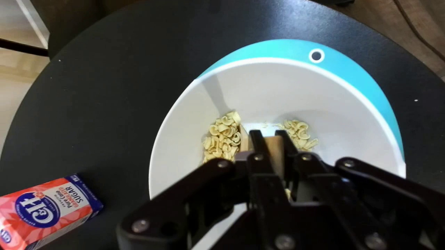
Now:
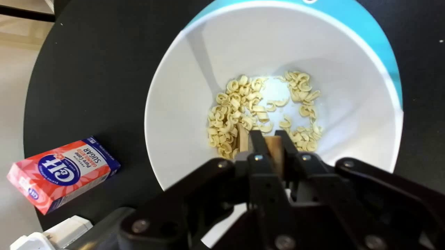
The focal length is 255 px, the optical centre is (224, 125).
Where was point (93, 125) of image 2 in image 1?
[78, 162]
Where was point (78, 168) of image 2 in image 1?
[58, 208]
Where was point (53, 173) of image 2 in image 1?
[30, 213]
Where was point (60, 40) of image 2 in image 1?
[56, 76]
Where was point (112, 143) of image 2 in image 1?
[96, 182]
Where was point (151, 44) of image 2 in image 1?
[149, 86]
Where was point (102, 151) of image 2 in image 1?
[85, 191]
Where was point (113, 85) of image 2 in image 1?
[105, 122]
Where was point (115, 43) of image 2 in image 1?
[113, 82]
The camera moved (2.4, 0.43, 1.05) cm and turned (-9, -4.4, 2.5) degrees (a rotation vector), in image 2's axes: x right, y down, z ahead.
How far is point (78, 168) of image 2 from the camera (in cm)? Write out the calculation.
Same point in image 1: (58, 208)
Lens distortion: small
With the camera's turn undone = (58, 208) rotated by (9, 4.4, -2.5) degrees = (93, 169)
Shift in x = 93 - 78 = 15 px
Pixels from centre = 93 - 224 = -131 px
Depth = (focal length × move right - pixels from centre × move ahead) / shift = (255 × 2.4 - (-131) × 1.05) / 15 = (612 - (-137.55)) / 15 = 749.55 / 15 = 50.0 cm
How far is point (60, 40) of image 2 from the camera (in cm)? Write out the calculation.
Same point in image 1: (56, 76)
Lens distortion: small
With the camera's turn undone = (56, 76) rotated by (9, 4.4, -2.5) degrees = (74, 43)
Shift in x = 74 - 60 = 14 px
Pixels from centre = 74 - 224 = -150 px
Depth = (focal length × move right - pixels from centre × move ahead) / shift = (255 × 2.4 - (-150) × 1.05) / 14 = (612 - (-157.5)) / 14 = 769.5 / 14 = 55.0 cm
